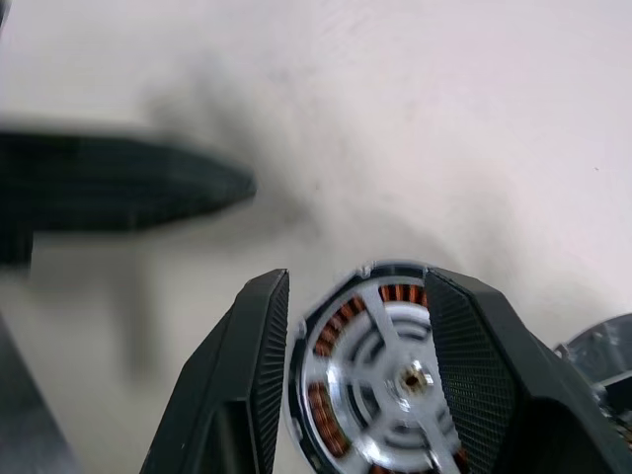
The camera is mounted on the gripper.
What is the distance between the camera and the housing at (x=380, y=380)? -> Roughly 13.4 centimeters from the viewpoint.
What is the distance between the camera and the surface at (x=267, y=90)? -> Roughly 20.8 centimeters from the viewpoint.
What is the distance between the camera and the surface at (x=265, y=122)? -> Roughly 20.2 centimeters from the viewpoint.
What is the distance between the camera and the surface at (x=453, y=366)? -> Roughly 8.3 centimeters from the viewpoint.
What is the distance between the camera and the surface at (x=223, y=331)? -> Roughly 7.2 centimeters from the viewpoint.
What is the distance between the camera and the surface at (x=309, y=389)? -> Roughly 13.4 centimeters from the viewpoint.
